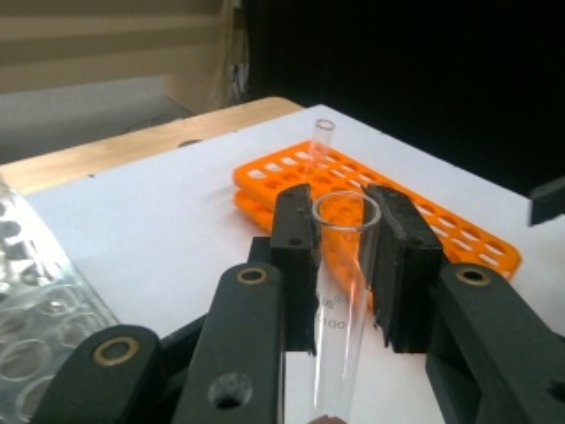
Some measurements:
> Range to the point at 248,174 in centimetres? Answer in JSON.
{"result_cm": 36.3}
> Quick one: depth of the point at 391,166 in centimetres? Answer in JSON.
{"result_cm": 50.6}
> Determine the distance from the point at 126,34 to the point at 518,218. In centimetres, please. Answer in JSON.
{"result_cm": 155.5}
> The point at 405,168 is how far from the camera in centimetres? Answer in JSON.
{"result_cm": 50.8}
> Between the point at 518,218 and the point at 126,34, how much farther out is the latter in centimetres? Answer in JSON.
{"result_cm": 106.8}
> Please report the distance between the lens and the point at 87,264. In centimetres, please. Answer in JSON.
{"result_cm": 31.4}
